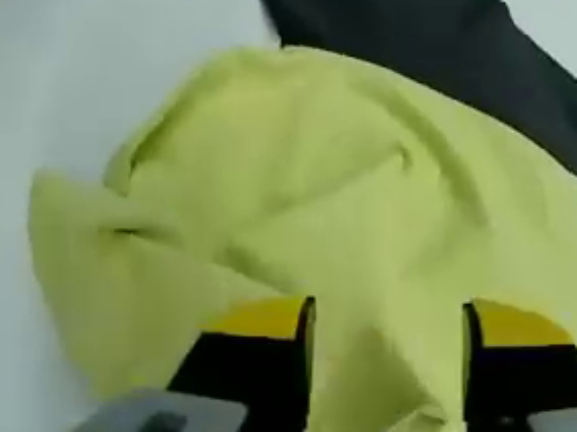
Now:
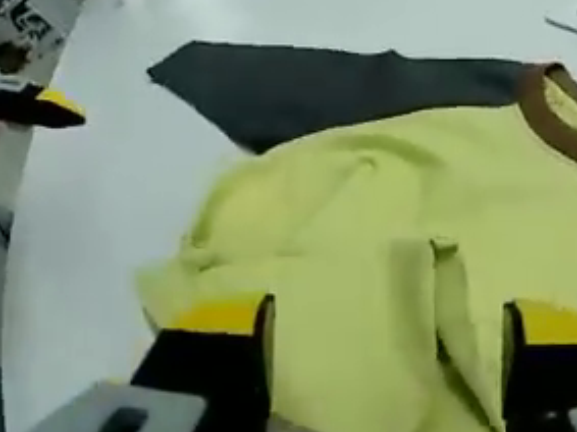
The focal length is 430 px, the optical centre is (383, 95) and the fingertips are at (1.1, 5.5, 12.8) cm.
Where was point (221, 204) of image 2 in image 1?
[198, 93]
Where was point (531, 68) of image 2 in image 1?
out of view
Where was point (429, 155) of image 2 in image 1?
[474, 194]
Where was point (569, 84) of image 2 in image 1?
out of view
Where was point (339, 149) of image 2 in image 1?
[378, 106]
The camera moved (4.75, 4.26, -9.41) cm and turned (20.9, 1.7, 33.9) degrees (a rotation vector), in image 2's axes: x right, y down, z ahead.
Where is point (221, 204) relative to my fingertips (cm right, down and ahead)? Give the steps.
Match in image 1: (198, 93)
Lens distortion: large, but it mostly cancels out here
Without the rotation = (198, 93) rotated by (-20.9, -1.7, -33.9) degrees = (244, 375)
Shift in y = 375 - 204 = 171 px
Pixels from centre = 375 - 95 = 280 px
Depth = (focal length * move down - pixels from centre * move ahead) / shift = (430 * 4.26 - 280 * (-9.41)) / 171 = (1831.8 - (-2634.8)) / 171 = 4466.6 / 171 = 26.1 cm
Right of the camera: about -10.6 cm
Down from the camera: about 7.1 cm
Offset = (right, down, depth) - fingertips = (-10.6, 7.1, 26.1) - (1.1, 5.5, 12.8) = (-11.7, 1.6, 13.3) cm
Between the fingers? no
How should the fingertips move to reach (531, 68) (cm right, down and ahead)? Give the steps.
Match in image 1: out of view, so can't triangulate
Estimated depth: about 31.0 cm
Right of the camera: about 11.1 cm
Down from the camera: about -2.1 cm
Offset = (right, down, depth) - fingertips = (11.1, -2.1, 31.0) - (1.1, 5.5, 12.8) = (10.0, -7.6, 18.2) cm
Between the fingers? no
